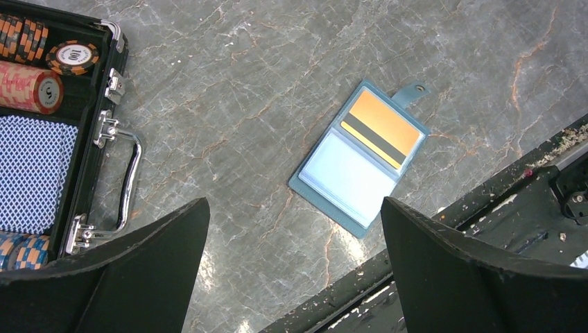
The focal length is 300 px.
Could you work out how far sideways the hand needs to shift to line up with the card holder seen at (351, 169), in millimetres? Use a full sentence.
In the left-right direction, the card holder seen at (351, 169) is displaced from the claw by 61 millimetres right.

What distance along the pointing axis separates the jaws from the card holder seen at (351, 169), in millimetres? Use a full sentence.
To be level with the card holder seen at (351, 169), the gripper must still advance 127 millimetres.

